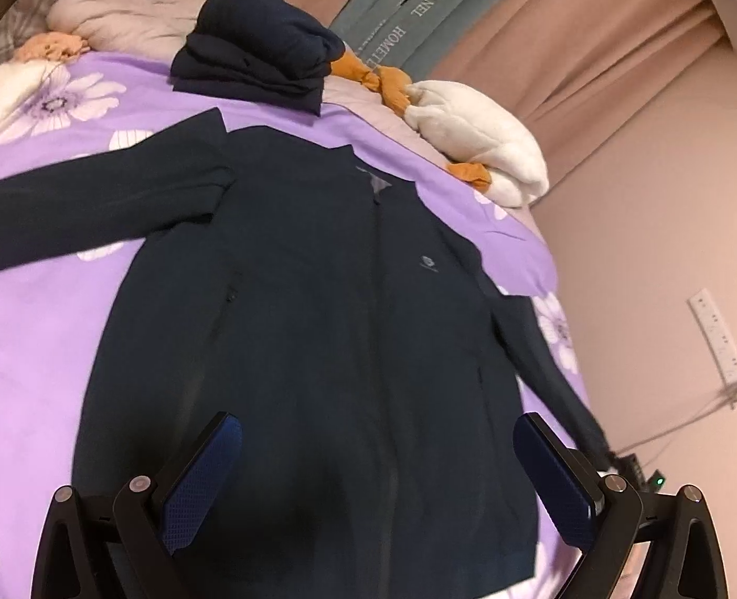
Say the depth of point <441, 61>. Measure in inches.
Somewhere near 40.8 inches.
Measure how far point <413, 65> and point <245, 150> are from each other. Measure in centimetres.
Just about 107.9 centimetres.
